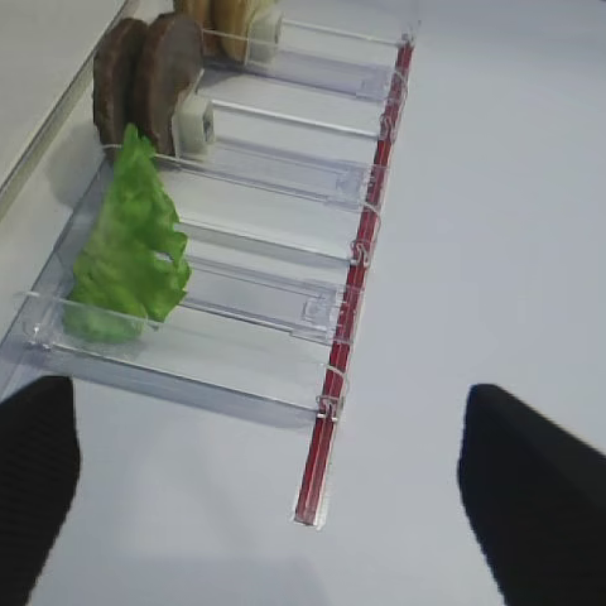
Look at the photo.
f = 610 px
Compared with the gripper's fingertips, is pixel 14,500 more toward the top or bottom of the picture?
Bottom.
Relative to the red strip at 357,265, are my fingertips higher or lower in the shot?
Lower.
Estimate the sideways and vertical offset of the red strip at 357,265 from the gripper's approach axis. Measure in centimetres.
5.2cm right, then 6.5cm down.
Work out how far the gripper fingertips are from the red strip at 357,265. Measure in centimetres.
About 27.5cm.
